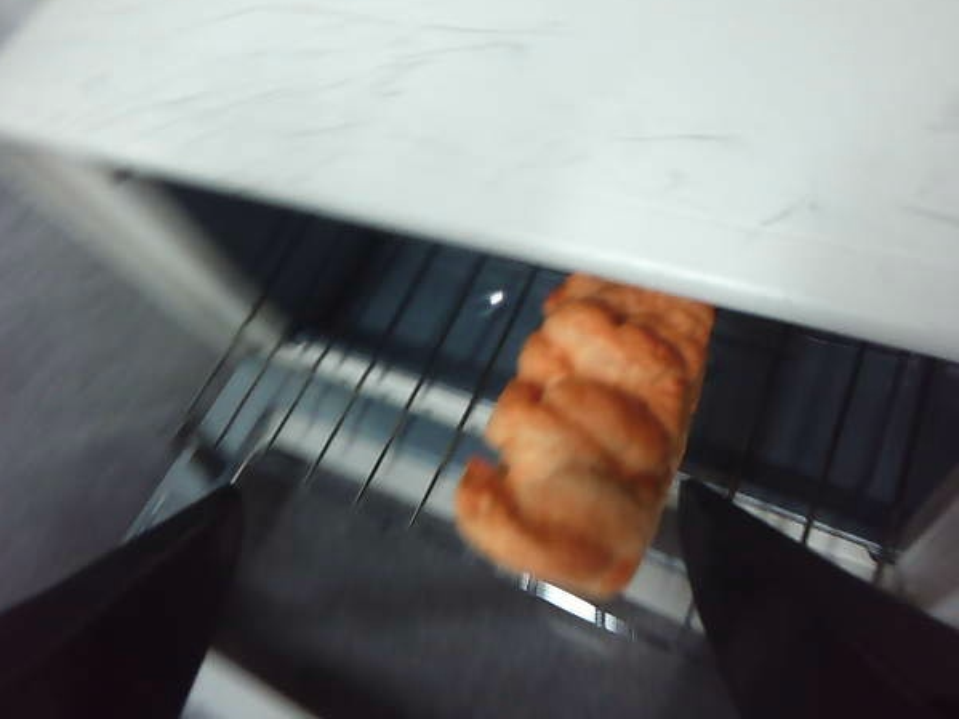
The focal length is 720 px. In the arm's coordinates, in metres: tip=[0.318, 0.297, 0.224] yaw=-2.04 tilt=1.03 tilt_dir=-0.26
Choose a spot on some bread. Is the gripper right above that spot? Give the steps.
Bread: pixel (586, 429)
Spot straight below the gripper: (628, 699)
Error right in the picture ≈ 0.014 m (as if seen from straight overhead; perspective puts the point's pixel left of the landing spot)
Error up in the picture ≈ 0.046 m
Picture right, in the arm's axes = (cos(yaw), sin(yaw)) = (cos(-2.04), sin(-2.04)) = (-0.452, -0.892)
Picture up, in the arm's axes = (-sin(yaw), cos(yaw)) = (0.892, -0.452)
Move = error right · picture right + error up · picture up = 0.014 · (-0.452, -0.892) + 0.046 · (0.892, -0.452) = (0.035, -0.033) m
Target = tip + move = (0.318, 0.297) + (0.035, -0.033) = (0.353, 0.264) m
Distance to move = √(0.035² + (-0.033)²) = 0.048 m
Lined up (within 0.02 m)? 0.048 ≥ 0.02, so no
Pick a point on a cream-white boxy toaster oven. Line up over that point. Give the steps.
Cream-white boxy toaster oven: pixel (348, 159)
Spot straight below the gripper: (628, 699)
Error right in the picture ≈ -0.021 m
Error up in the picture ≈ 0.076 m
Picture right, in the arm's axes = (cos(yaw), sin(yaw)) = (cos(-2.04), sin(-2.04)) = (-0.452, -0.892)
Picture up, in the arm's axes = (-sin(yaw), cos(yaw)) = (0.892, -0.452)
Move = error right · picture right + error up · picture up = -0.021 · (-0.452, -0.892) + 0.076 · (0.892, -0.452) = (0.077, -0.016) m
Target = tip + move = (0.318, 0.297) + (0.077, -0.016) = (0.395, 0.281) m
Distance to move = √(0.077² + (-0.016)²) = 0.079 m
Lined up to begin with (within 0.02 m)? 0.079 ≥ 0.02, so no
